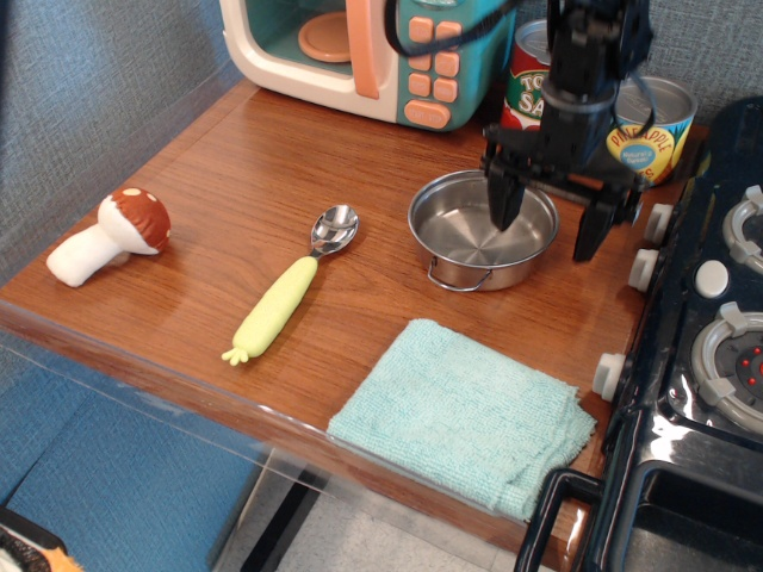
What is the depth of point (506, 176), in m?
0.444
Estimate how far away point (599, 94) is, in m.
0.386
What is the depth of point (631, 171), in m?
0.417
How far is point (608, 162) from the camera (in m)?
0.422
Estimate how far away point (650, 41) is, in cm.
38.3
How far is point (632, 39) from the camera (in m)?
0.365
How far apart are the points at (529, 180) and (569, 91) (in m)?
0.072
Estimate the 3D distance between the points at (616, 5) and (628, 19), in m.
0.009
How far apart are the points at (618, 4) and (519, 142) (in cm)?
10.9
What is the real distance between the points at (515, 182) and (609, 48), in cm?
11.2
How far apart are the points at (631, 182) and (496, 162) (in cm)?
8.1
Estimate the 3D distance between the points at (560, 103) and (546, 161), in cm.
4.6
